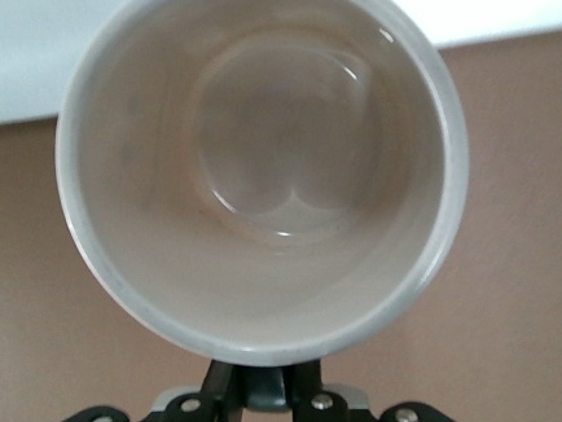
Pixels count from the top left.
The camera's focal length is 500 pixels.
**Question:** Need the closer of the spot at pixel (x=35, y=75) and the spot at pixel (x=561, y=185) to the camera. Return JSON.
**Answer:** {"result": "spot at pixel (x=561, y=185)"}

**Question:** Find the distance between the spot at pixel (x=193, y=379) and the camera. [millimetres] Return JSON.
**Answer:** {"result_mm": 291}

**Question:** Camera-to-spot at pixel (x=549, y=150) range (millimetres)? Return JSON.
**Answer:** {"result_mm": 235}

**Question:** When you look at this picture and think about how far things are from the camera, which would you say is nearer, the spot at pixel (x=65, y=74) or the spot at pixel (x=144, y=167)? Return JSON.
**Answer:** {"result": "spot at pixel (x=144, y=167)"}

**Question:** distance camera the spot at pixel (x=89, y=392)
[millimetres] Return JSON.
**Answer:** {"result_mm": 306}

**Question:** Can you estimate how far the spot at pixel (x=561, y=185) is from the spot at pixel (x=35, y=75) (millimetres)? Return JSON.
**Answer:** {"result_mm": 283}

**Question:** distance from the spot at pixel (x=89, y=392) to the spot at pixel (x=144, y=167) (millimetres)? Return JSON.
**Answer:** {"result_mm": 201}

